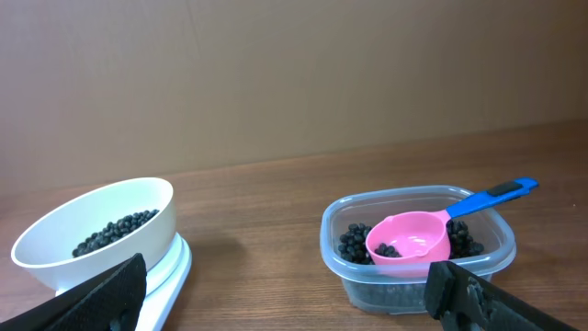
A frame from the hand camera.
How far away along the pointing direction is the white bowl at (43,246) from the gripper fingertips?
19.5 cm
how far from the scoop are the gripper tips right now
22.9 cm
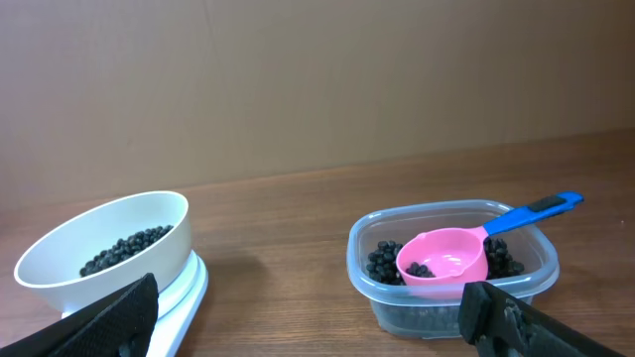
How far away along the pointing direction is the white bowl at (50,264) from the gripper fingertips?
19.8 cm
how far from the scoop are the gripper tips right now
22.9 cm
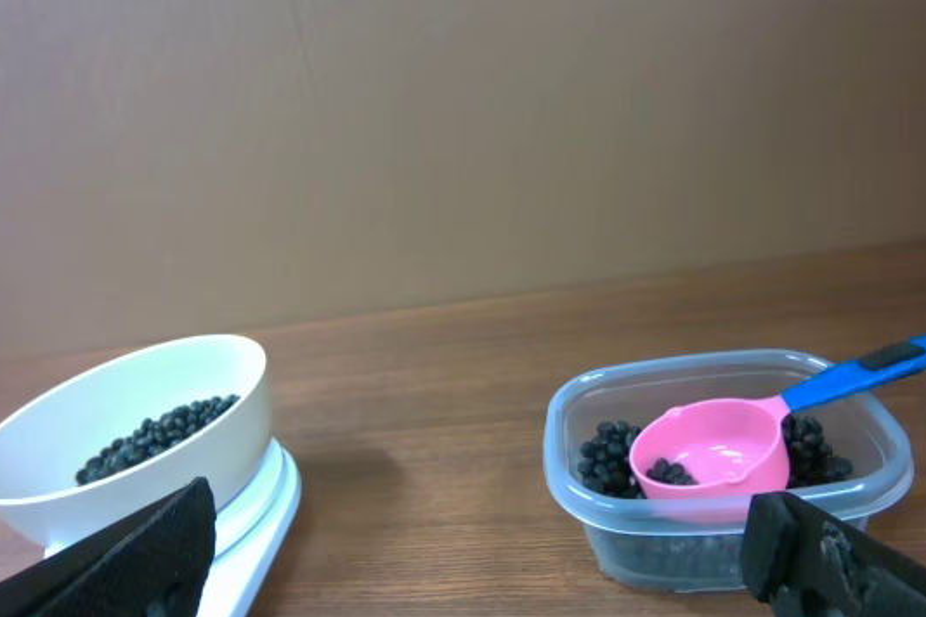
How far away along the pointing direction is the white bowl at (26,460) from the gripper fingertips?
20.1 cm
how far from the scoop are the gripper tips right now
22.8 cm
